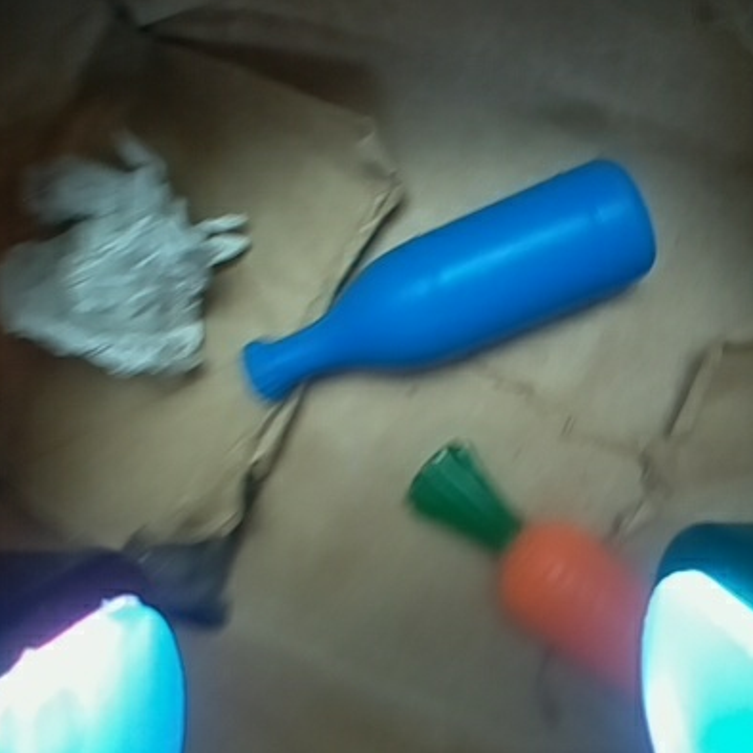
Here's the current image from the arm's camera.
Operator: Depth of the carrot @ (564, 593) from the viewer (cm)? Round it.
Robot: 16
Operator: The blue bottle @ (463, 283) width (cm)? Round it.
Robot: 3
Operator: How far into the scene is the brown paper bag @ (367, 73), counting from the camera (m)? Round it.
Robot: 0.18
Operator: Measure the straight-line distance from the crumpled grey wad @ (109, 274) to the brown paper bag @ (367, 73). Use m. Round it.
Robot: 0.09
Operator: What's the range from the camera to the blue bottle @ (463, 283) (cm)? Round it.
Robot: 16
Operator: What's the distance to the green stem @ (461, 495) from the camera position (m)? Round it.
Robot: 0.17
